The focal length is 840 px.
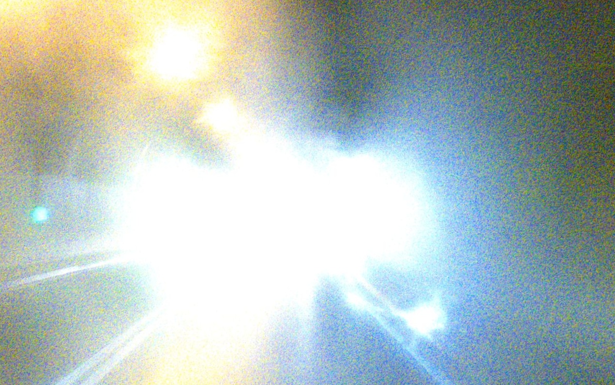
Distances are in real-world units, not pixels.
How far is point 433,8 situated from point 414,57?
10.9 ft

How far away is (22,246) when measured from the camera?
2206cm

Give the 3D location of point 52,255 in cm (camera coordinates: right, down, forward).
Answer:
(-751, 176, 2446)

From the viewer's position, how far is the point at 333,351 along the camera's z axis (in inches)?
373

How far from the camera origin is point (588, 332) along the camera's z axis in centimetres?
893

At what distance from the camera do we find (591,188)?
933 cm

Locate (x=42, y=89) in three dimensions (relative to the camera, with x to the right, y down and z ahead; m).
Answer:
(-6.98, -2.58, 22.03)

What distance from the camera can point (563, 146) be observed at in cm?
1004

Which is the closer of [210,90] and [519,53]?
[519,53]

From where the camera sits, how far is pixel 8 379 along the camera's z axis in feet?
25.4

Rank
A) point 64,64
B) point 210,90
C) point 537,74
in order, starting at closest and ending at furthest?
1. point 537,74
2. point 64,64
3. point 210,90

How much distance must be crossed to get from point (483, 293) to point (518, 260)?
1.99 meters

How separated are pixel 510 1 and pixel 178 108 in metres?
18.8

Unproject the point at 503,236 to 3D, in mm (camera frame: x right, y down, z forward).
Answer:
(2954, 630, 12739)

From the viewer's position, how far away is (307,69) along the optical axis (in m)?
21.2

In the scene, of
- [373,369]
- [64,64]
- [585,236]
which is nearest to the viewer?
[373,369]

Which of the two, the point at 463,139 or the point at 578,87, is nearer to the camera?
the point at 578,87

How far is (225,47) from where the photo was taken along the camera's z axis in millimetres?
18799

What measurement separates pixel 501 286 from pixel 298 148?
36.3 meters

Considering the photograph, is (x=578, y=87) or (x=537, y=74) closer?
(x=578, y=87)

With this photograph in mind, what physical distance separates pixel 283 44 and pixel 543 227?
29.0 feet

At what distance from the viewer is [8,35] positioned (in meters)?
15.8

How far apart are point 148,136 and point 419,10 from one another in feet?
75.0
